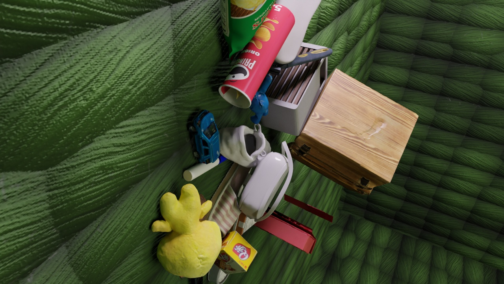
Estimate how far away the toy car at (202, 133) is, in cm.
71.4
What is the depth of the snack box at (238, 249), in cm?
91.8
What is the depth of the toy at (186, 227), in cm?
70.8
